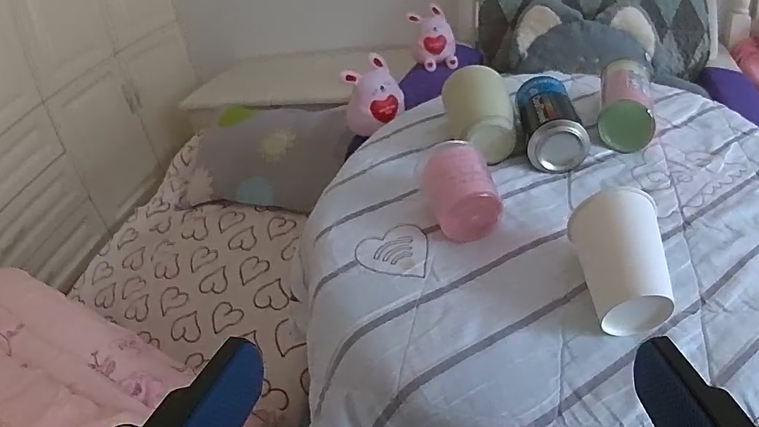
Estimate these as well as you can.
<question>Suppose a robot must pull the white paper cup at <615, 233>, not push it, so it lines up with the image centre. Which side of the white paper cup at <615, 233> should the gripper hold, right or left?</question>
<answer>Left.</answer>
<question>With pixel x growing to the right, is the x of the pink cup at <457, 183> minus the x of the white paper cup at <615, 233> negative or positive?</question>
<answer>Negative.</answer>
